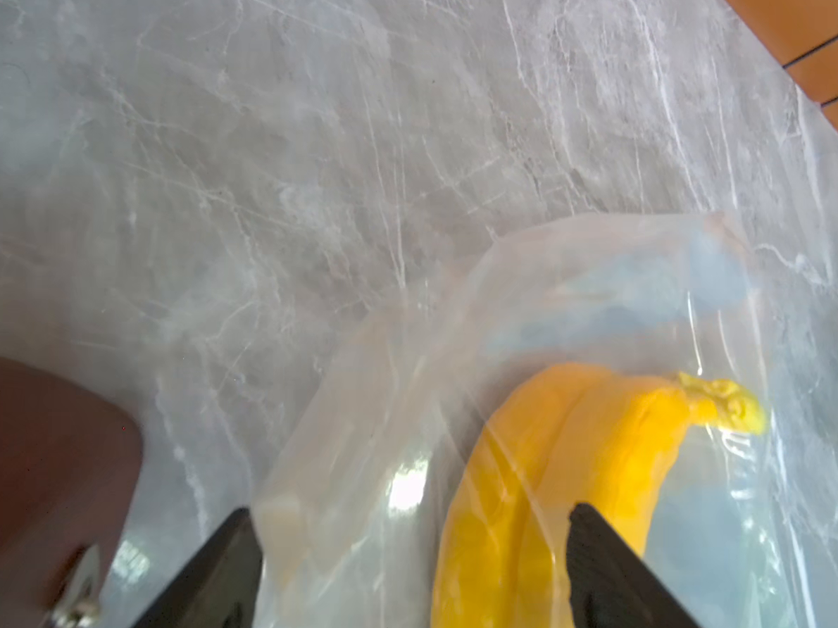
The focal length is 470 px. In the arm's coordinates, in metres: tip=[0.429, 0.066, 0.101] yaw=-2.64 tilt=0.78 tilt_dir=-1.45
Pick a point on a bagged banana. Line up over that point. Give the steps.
Bagged banana: at (560, 455)
Where the gripper would land: (336, 466)
Error right in the picture ≈ 0.066 m
Error up in the picture ≈ 0.005 m
Picture right, in the arm's axes = (cos(yaw), sin(yaw)) = (cos(-2.64), sin(-2.64)) = (-0.877, -0.481)
Picture up, in the arm's axes = (-sin(yaw), cos(yaw)) = (0.481, -0.877)
Move = error right * picture right + error up * picture up = 0.066 * (-0.877, -0.481) + 0.005 * (0.481, -0.877) = (-0.055, -0.036) m
Target = tip + move = (0.429, 0.066) + (-0.055, -0.036) = (0.374, 0.030) m
Length of the move = sqrt((-0.055)^2 + (-0.036)^2) = 0.066 m
Already lined up (within 0.02 m)? 0.066 >= 0.02, so no
